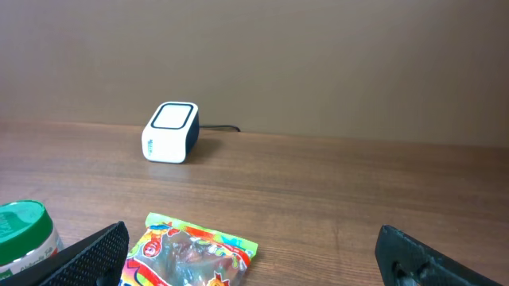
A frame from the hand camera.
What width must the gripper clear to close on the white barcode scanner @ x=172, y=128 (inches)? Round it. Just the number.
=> 4
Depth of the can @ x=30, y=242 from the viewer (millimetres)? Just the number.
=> 237
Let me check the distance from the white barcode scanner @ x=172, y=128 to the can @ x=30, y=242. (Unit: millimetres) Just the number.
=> 287
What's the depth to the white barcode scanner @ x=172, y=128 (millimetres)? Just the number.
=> 493
